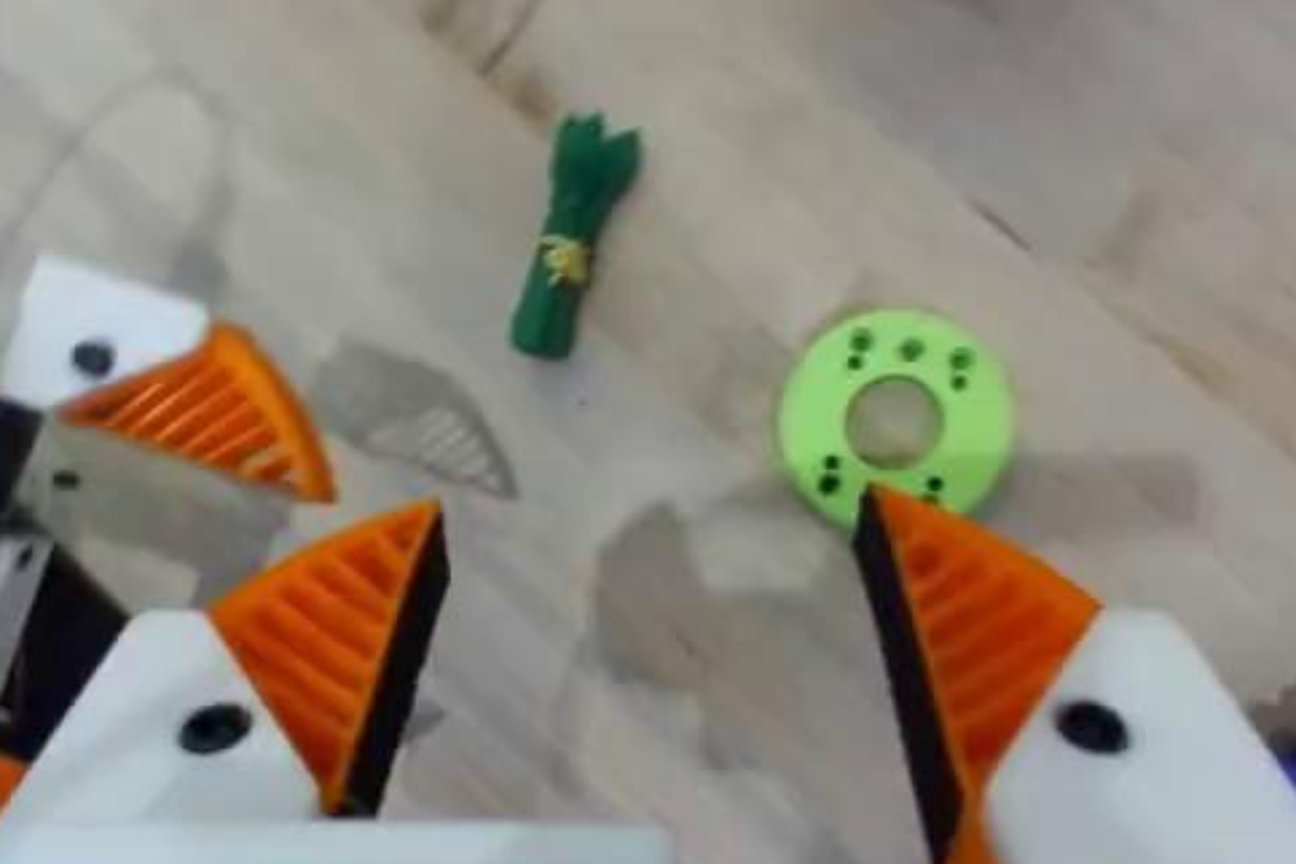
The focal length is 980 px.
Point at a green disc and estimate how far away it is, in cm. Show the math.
Pixel: (900, 419)
Edges: (779, 430), (1013, 399)
Size in pixels = √((1013 - 779)² + (430 - 399)²) = 236 px
Physical size ≈ 8.9 cm
Depth = focal length · physical size / size in pixels = 980 · 8.9 / 236 = 37.0 cm
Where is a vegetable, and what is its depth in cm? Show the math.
Pixel: (572, 234)
Edges: (549, 357), (604, 116)
Size in pixels = √((604 - 549)² + (357 - 116)²) = 247 px
Physical size ≈ 10.6 cm
Depth = focal length · physical size / size in pixels = 980 · 10.6 / 247 = 42.1 cm
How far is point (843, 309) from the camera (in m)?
0.41
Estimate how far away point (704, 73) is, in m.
0.41
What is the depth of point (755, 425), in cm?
41.1
